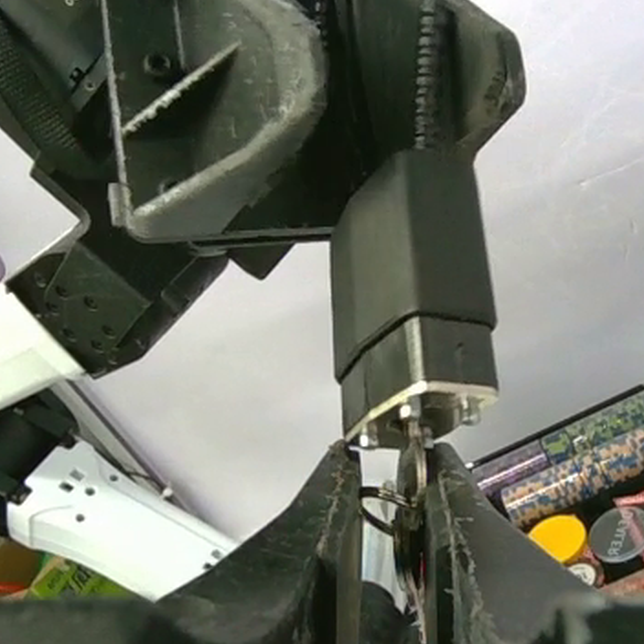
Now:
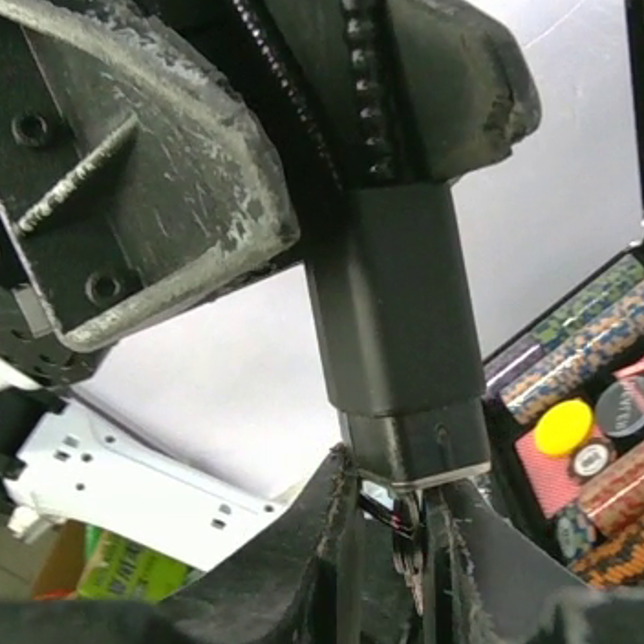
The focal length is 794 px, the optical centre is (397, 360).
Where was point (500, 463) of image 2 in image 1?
hidden
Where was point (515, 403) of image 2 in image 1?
[512, 505]
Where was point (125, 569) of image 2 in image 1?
[80, 577]
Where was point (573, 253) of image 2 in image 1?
[593, 374]
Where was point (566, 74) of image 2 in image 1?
[627, 210]
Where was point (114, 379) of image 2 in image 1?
[123, 388]
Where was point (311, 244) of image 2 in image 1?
moved
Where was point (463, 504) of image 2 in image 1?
on the gripper
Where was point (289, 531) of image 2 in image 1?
on the gripper
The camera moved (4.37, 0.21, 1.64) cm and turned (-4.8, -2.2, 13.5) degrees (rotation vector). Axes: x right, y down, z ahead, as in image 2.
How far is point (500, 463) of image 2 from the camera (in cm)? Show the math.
Match in image 1: hidden, so can't triangulate
Depth ~ 62.0 cm
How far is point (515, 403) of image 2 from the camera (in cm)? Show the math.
Match in image 1: (512, 505)
Lens distortion: small
Corrected for the turn = (512, 505) rotated by (4.8, 2.2, -13.5) degrees = (565, 404)
Shift in x = 565 - 515 = 50 px
Pixels from centre = 565 - 397 = 168 px
Depth = (focal length * move right - pixels from centre * move ahead) / shift = (794 * 4.37 - 168 * 1.64) / 50 = (3469.78 - 275.52) / 50 = 3194.26 / 50 = 63.9 cm
